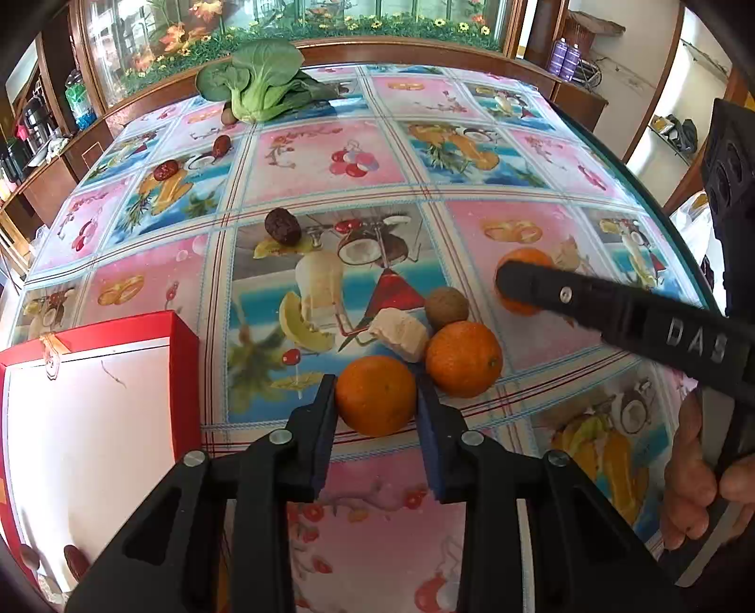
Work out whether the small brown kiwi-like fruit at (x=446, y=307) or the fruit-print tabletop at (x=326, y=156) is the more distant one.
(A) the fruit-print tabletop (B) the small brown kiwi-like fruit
(A)
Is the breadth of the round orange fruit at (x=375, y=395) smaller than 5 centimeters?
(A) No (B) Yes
(B)
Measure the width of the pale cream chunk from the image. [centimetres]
1.8 centimeters
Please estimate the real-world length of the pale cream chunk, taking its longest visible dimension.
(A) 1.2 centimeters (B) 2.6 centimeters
(B)
